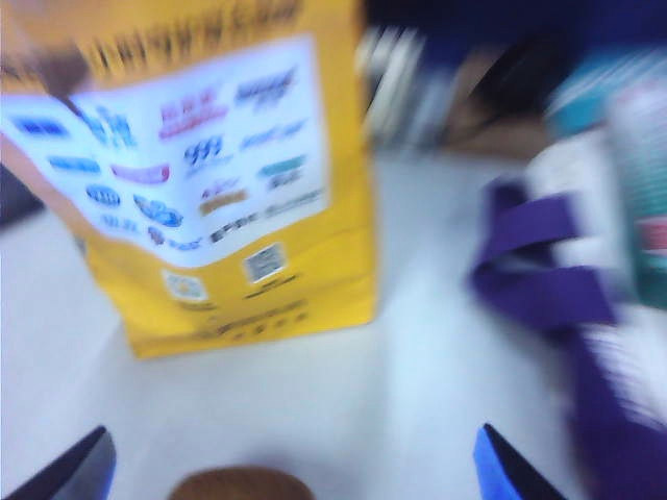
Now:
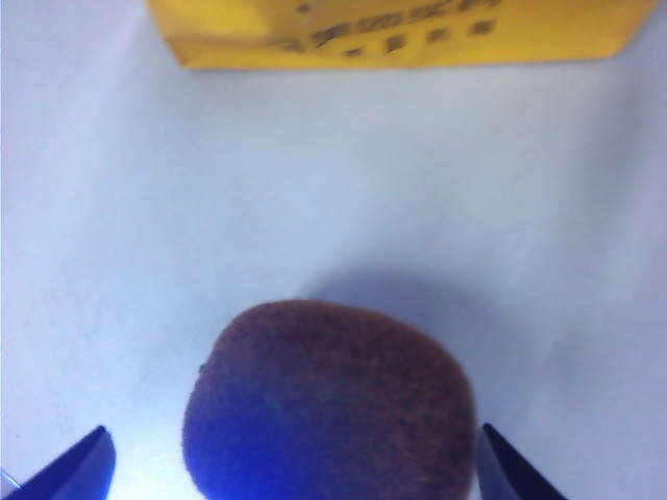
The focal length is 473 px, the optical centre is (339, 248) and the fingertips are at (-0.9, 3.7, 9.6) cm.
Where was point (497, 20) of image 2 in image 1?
[309, 311]
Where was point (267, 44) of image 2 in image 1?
[193, 336]
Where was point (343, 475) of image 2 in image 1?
out of view
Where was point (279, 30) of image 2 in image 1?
[200, 329]
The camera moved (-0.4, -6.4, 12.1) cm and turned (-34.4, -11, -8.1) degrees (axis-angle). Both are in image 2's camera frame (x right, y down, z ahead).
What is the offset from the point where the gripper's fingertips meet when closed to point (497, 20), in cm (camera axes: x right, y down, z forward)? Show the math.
In image 1: (309, 311)
Lens distortion: small
Without the rotation = (309, 311) rotated by (34.4, 11, 8.1) degrees = (417, 10)
Shift in x = 417 - 497 = -80 px
Pixels from centre = 417 - 339 = 78 px
Depth = (focal length * move right - pixels from centre * move ahead) / shift = (473 * (-0.4) - 78 * 12.1) / (-80) = (-189.2 - 943.8) / (-80) = -1133 / (-80) = 14.2 cm
Right of the camera = (x - centre x) * depth / focal length = (497 - 339) * 14.2 / 473 = 4.7 cm
Down from the camera = (y - centre y) * depth / focal length = (20 - 248) * 14.2 / 473 = -6.8 cm
Offset = (right, down, depth) - fingertips = (4.7, -6.8, 14.2) - (-0.9, 3.7, 9.6) = (5.6, -10.5, 4.6) cm
Between the fingers? no
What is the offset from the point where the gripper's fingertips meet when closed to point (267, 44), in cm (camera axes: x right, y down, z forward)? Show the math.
In image 1: (193, 336)
Lens distortion: small, but there's too little parallax to triangulate reliably
Depth by eye ~ 14.7 cm
Right of the camera = (x - centre x) * depth / focal length = (267 - 339) * 14.7 / 473 = -2.2 cm
Down from the camera = (y - centre y) * depth / focal length = (44 - 248) * 14.7 / 473 = -6.3 cm
Offset = (right, down, depth) - fingertips = (-2.2, -6.3, 14.7) - (-0.9, 3.7, 9.6) = (-1.3, -10.0, 5.1) cm
Between the fingers? no
